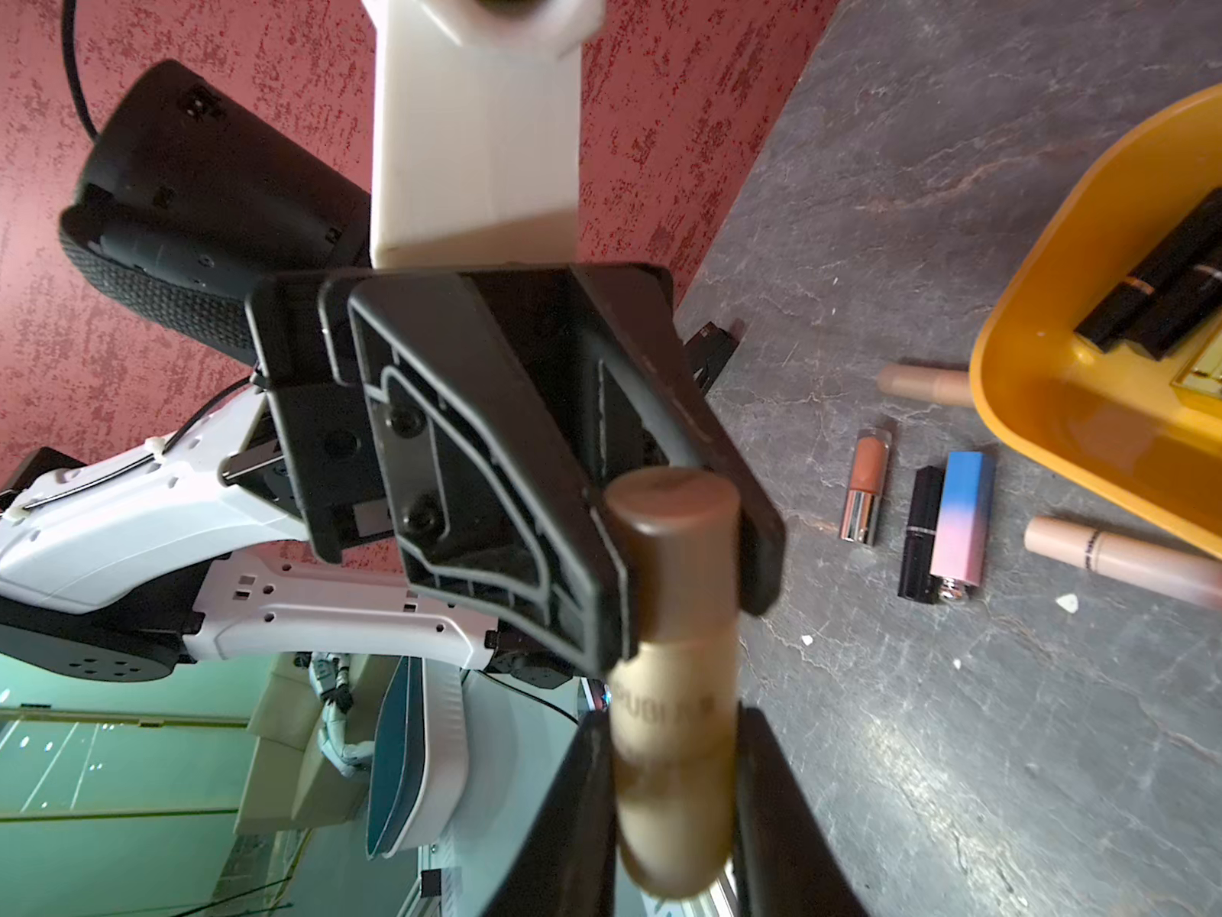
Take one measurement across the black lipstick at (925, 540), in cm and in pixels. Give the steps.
Actual size ~ 7.6 cm
Endpoints: (917, 601), (935, 466)
Size in pixels = sqrt((935 - 917)**2 + (601 - 466)**2) = 136 px
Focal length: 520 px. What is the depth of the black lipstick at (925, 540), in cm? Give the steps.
Distance = focal length * actual size / size in pixels = 520 * 7.6 / 136 = 29.1 cm
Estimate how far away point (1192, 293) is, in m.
0.235
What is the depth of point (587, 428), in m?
0.127
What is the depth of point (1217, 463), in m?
0.227
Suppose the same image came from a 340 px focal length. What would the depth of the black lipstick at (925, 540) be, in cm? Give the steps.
Distance = focal length * actual size / size in pixels = 340 * 7.6 / 136 = 19.0 cm
